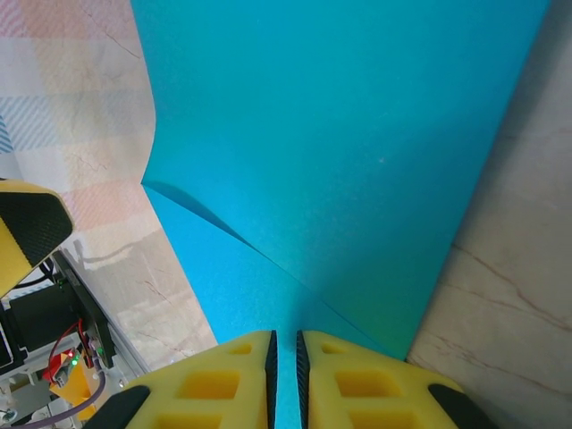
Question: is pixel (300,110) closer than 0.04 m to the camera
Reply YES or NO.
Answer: NO

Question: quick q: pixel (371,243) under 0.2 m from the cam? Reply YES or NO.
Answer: YES

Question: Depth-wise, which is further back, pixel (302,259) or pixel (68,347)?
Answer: pixel (68,347)

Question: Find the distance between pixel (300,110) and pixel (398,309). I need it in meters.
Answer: 0.044 m

